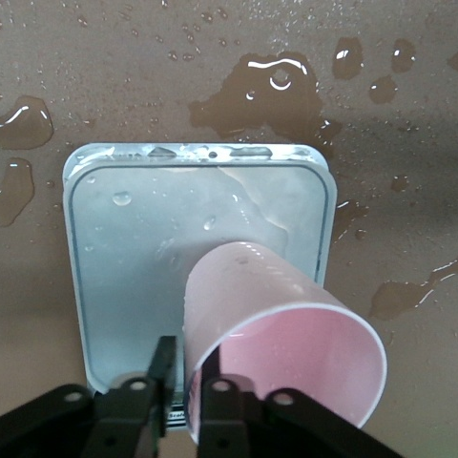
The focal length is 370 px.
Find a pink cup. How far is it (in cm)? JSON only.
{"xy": [286, 344], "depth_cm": 19.7}
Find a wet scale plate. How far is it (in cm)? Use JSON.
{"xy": [143, 259], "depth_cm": 19.5}
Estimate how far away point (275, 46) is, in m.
0.202
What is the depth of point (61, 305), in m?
0.242
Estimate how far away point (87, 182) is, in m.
0.178
